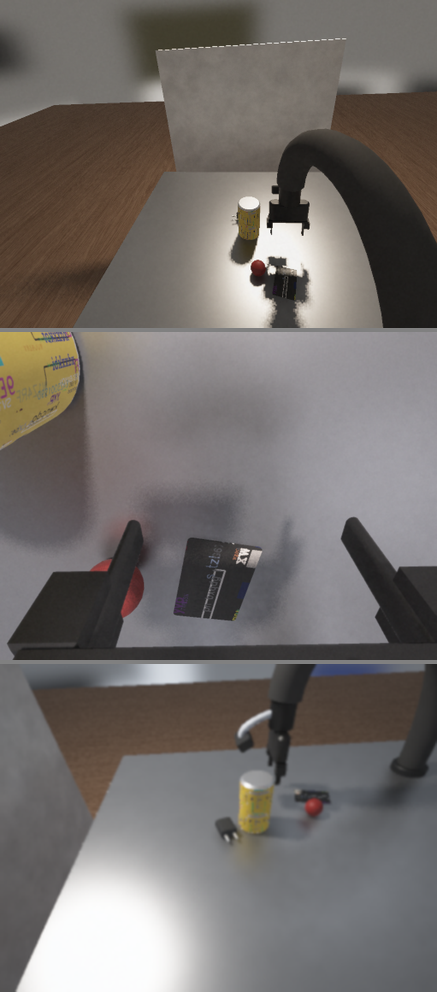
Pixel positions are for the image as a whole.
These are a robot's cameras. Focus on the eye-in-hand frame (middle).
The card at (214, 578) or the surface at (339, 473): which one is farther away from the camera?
The card at (214, 578) lies farther out.
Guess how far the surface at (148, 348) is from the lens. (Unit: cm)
12.8 centimetres.
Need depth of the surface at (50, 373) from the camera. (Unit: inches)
4.1 inches.
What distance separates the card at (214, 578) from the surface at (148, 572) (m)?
roughly 0.051 metres
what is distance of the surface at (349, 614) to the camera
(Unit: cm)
Close to 24.1 centimetres.
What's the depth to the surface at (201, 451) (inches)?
6.2 inches from the camera.
